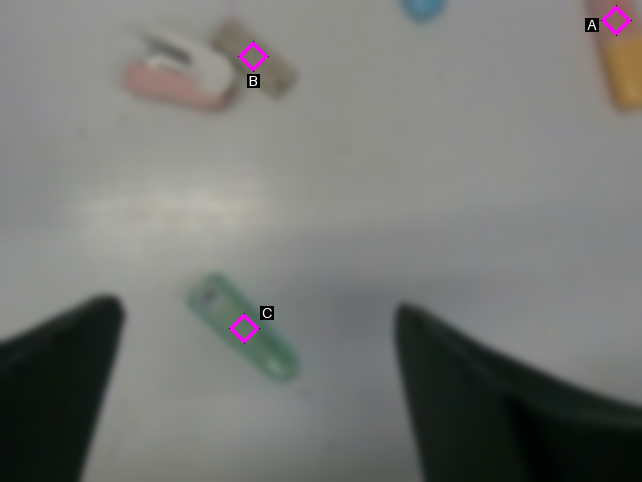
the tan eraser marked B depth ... 31 centimetres
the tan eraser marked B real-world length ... 5 centimetres
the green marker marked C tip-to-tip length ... 9 centimetres
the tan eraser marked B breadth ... 2 centimetres
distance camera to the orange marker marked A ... 31 centimetres
